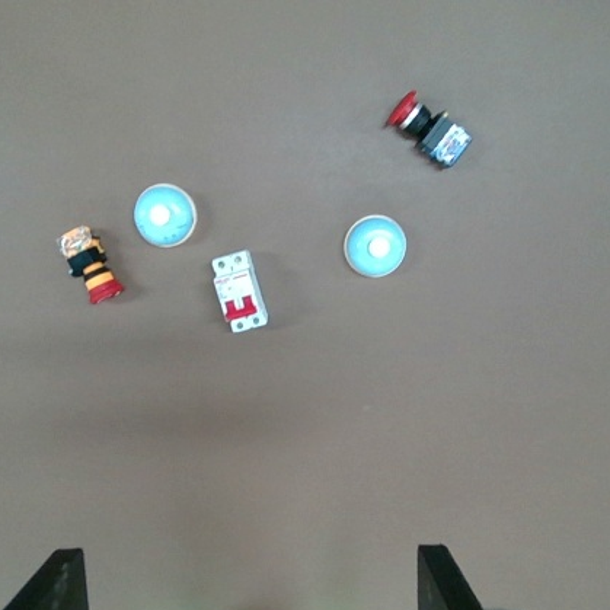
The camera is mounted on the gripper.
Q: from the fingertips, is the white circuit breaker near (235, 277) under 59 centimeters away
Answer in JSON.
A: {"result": true}
